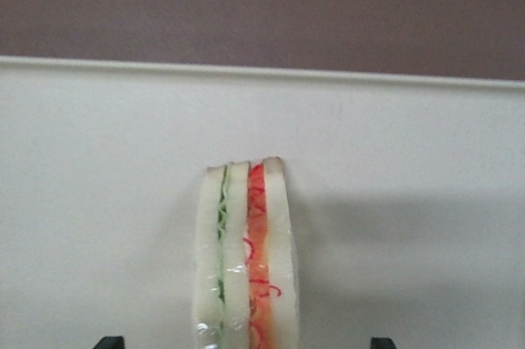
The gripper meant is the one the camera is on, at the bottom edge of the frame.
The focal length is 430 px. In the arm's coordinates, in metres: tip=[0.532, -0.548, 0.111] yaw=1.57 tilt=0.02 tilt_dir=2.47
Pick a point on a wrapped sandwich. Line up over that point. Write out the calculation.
Wrapped sandwich: pixel (246, 300)
Where the gripper would land: (255, 311)
Offset right in the image ~ -0.004 m
Offset up in the image ~ 0.005 m
Image right, in the arm's axes = (cos(yaw), sin(yaw)) = (cos(1.57), sin(1.57)) = (0.001, 1.000)
Image up, in the arm's axes = (-sin(yaw), cos(yaw)) = (-1.000, 0.001)
Move = offset right * image right + offset up * image up = -0.004 * (0.001, 1.000) + 0.005 * (-1.000, 0.001) = (-0.005, -0.004) m
New position = tip + move = (0.532, -0.548) + (-0.005, -0.004) = (0.527, -0.552) m
Distance to move = sqrt((-0.005)**2 + (-0.004)**2) = 0.006 m
Already lined up (within 0.02 m)? 0.006 < 0.02, so yes
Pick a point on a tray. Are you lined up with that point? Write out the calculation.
Tray: pixel (69, 213)
Where the gripper would land: (255, 311)
Offset right in the image ~ -0.116 m
Offset up in the image ~ 0.034 m
Image right, in the arm's axes = (cos(yaw), sin(yaw)) = (cos(1.57), sin(1.57)) = (0.001, 1.000)
Image up, in the arm's axes = (-sin(yaw), cos(yaw)) = (-1.000, 0.001)
Move = offset right * image right + offset up * image up = -0.116 * (0.001, 1.000) + 0.034 * (-1.000, 0.001) = (-0.034, -0.116) m
New position = tip + move = (0.532, -0.548) + (-0.034, -0.116) = (0.498, -0.664) m
Distance to move = sqrt((-0.034)**2 + (-0.116)**2) = 0.121 m
Lined up (within 0.02 m)? 0.121 >= 0.02, so no
